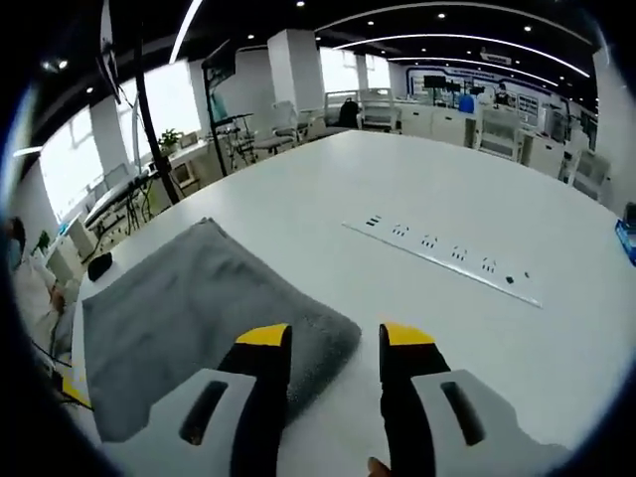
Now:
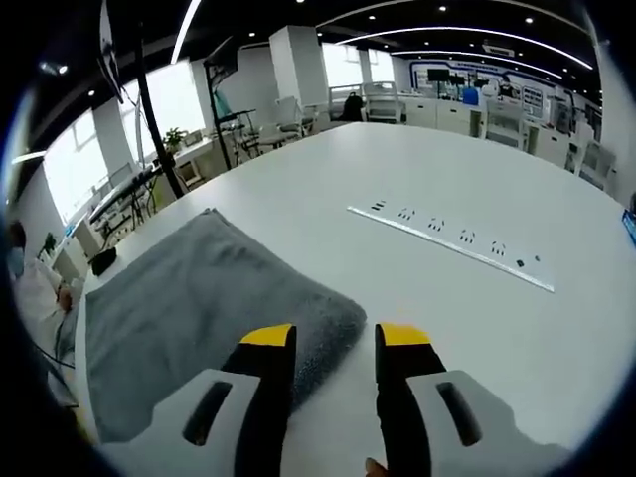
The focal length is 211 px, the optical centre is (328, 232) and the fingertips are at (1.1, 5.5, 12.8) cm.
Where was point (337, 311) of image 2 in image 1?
[334, 328]
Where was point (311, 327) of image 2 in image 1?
[309, 343]
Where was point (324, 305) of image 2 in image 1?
[321, 322]
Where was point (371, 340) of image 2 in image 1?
[368, 351]
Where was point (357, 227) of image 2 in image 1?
[351, 243]
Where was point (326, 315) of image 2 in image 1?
[324, 332]
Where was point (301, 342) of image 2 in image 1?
[299, 355]
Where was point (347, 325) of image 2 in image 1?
[344, 341]
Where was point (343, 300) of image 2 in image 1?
[339, 318]
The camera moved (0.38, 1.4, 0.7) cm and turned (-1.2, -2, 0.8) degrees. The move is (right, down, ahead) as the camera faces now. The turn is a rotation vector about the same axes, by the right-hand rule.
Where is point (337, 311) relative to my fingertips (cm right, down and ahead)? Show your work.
In image 1: (334, 328)
Lens distortion: too large to triangulate
Depth: about 15.7 cm
Right of the camera: about 0.7 cm
Down from the camera: about 6.2 cm
Offset = (right, down, depth) - fingertips = (0.7, 6.2, 15.7) - (1.1, 5.5, 12.8) = (-0.4, 0.7, 2.9) cm
If I closed now, would that point be between the fingertips? no
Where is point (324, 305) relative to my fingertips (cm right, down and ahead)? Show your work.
In image 1: (321, 322)
Lens distortion: too large to triangulate
Depth: about 16.4 cm
Right of the camera: about -0.3 cm
Down from the camera: about 6.0 cm
Offset = (right, down, depth) - fingertips = (-0.3, 6.0, 16.4) - (1.1, 5.5, 12.8) = (-1.4, 0.5, 3.6) cm
If I closed now, would that point be between the fingertips? no
